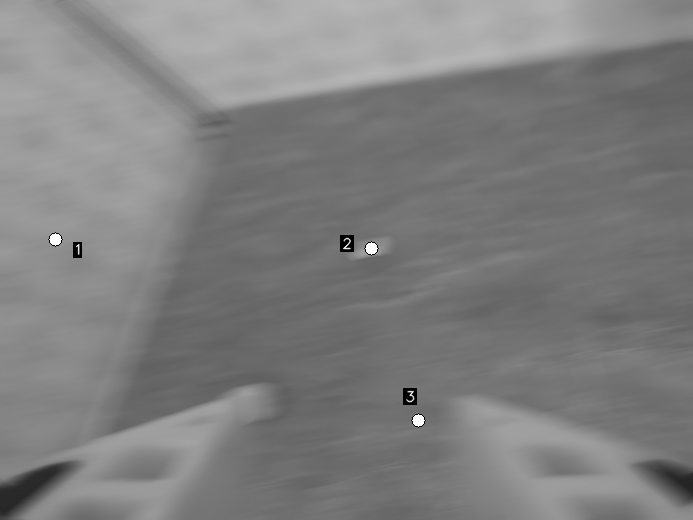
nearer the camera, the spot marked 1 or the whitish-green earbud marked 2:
The whitish-green earbud marked 2
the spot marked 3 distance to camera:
39.9 cm
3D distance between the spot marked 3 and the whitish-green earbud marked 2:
18.9 cm
